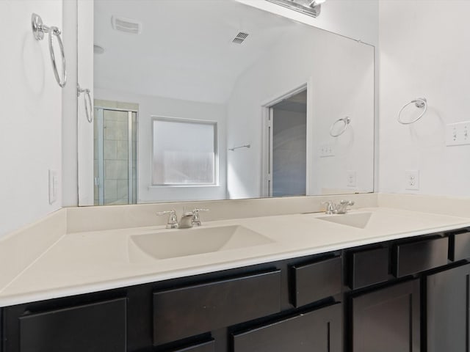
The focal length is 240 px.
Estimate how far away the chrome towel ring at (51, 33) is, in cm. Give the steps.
Opposite edges: (32, 13), (66, 81)
Real span ≈ 22.0 cm
Apparent span = √((66 − 32)² + (81 − 13)²) = 76 px
Distance from the camera = focal length × real span ÷ apparent span = 240 × 22.0 ÷ 76 = 69.5 cm
